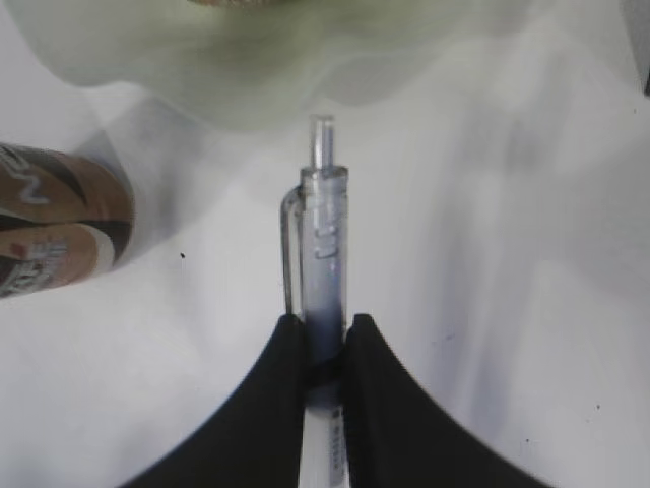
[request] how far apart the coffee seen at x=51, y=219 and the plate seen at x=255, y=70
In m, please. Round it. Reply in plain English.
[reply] About 0.10 m.
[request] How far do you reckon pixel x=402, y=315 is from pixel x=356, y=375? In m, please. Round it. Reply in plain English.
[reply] roughly 0.13 m
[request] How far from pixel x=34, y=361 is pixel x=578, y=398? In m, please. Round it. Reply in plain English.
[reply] Looks like 0.25 m.
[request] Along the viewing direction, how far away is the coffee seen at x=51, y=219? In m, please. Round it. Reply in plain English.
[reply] I'd estimate 0.18 m.
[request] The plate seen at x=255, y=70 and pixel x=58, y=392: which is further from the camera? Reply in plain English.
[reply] Pixel x=58, y=392 is further away.
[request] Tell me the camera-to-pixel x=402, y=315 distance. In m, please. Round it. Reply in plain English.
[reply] Approximately 0.21 m.
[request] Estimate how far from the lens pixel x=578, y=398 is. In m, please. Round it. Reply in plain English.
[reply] About 0.20 m.
